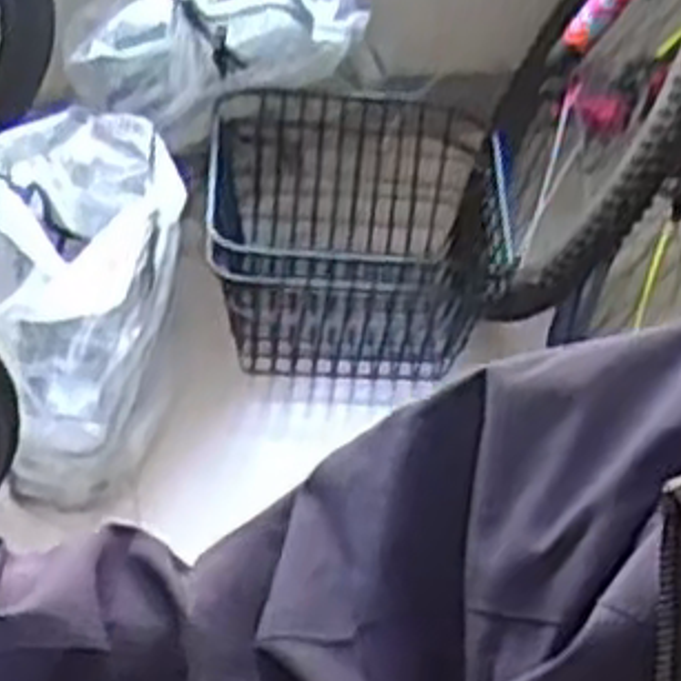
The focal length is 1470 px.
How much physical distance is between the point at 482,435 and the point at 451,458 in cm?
1.3

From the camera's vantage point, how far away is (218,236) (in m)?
1.74

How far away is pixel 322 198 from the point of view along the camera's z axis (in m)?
1.94

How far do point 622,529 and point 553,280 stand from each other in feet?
4.68

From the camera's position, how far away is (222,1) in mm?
1754

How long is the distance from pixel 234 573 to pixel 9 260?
4.263ft

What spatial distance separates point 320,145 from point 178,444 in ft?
1.41

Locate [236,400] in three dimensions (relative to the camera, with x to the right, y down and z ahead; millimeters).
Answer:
(-136, 78, 1918)

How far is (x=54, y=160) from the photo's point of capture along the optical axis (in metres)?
1.68

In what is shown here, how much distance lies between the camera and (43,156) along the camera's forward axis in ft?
5.47

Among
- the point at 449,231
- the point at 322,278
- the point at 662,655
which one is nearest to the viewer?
the point at 662,655

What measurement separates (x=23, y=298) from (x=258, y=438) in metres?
0.48

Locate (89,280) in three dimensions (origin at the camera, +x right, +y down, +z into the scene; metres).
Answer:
(-0.264, -0.063, 1.545)

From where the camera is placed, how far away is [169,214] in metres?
1.68

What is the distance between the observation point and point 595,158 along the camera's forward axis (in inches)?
74.56

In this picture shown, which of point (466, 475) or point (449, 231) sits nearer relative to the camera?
point (466, 475)

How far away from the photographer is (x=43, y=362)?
1.65 m

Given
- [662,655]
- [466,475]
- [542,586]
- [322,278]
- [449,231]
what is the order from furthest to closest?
1. [449,231]
2. [322,278]
3. [466,475]
4. [542,586]
5. [662,655]

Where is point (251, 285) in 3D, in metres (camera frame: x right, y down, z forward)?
(-0.108, -0.067, 1.784)

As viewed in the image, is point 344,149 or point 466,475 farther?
point 344,149

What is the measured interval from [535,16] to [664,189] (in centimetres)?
40.3

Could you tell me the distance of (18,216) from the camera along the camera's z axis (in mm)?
1636

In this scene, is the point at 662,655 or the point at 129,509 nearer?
the point at 662,655
